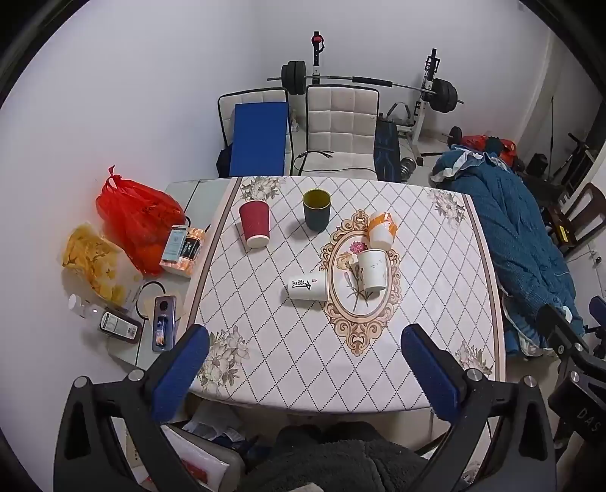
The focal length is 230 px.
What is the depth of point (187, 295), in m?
0.566
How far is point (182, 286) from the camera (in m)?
0.581
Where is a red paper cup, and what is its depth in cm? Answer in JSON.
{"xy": [255, 210], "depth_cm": 59.8}
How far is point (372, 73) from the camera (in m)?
1.558
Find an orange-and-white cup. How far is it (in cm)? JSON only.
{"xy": [381, 226], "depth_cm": 56.2}
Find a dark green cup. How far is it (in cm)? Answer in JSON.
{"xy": [316, 200], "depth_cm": 59.4}
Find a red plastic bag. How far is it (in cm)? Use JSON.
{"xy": [139, 216], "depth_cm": 52.0}
